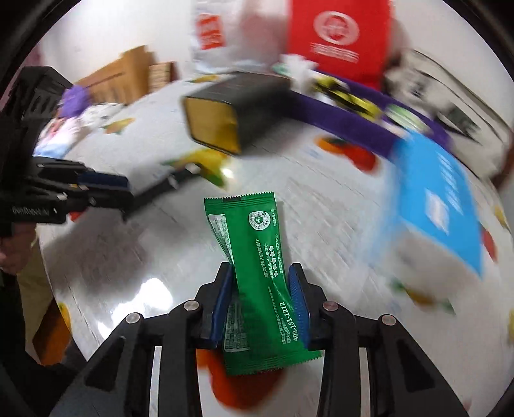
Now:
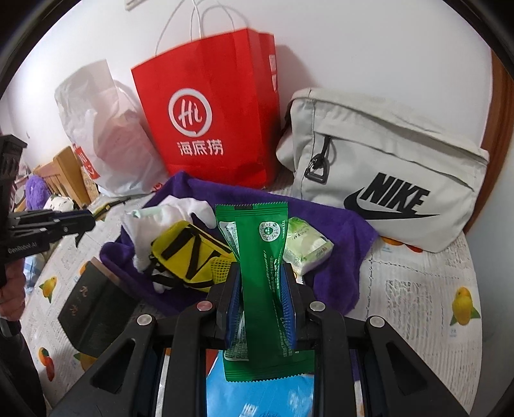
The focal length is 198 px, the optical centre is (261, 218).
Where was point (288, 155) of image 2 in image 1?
[397, 79]
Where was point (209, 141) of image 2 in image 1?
[345, 50]
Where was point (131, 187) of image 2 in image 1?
[252, 63]
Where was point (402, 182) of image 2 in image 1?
[464, 113]
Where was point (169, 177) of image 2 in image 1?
hidden
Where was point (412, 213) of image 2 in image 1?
[468, 135]
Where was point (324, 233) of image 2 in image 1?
hidden
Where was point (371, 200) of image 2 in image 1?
[447, 117]
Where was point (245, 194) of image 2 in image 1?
[367, 89]
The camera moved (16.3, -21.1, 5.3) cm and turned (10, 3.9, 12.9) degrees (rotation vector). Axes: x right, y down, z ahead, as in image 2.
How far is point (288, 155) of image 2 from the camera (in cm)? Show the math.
Match in image 1: (397, 79)
Lens distortion: too large to triangulate
Estimated depth ≈ 29.1 cm
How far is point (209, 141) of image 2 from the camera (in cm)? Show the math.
Match in image 1: (345, 50)
Lens distortion: too large to triangulate
Estimated depth ≈ 29.6 cm
